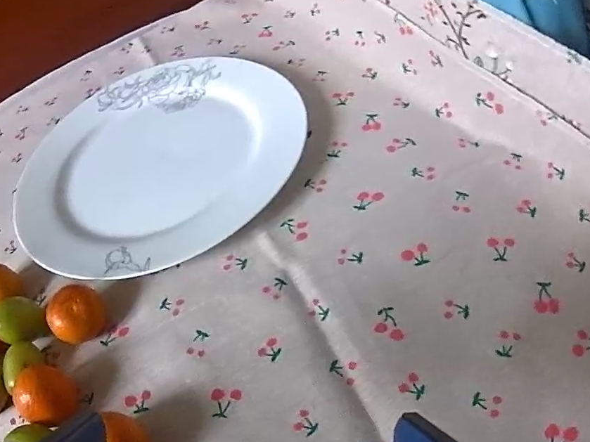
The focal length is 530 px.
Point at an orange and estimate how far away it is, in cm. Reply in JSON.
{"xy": [74, 313], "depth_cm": 26.0}
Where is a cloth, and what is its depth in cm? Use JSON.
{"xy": [496, 247], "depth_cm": 23.9}
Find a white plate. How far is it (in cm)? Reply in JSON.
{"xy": [179, 152], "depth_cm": 33.6}
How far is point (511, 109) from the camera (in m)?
0.250
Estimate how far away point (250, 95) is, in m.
0.343
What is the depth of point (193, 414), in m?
0.236
